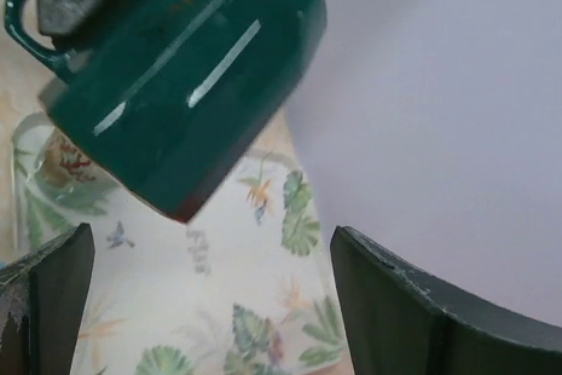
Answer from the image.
Is the offset between the dark green mug and the gripper's pointing line larger than 0.9 cm? Reply YES or NO. YES.
With the dark green mug as the fixed target, is the leaf-patterned tray at (213, 310) moved down or up in the image? Up.
to bring the dark green mug to the leaf-patterned tray at (213, 310), closer to camera or farther from camera? Farther.
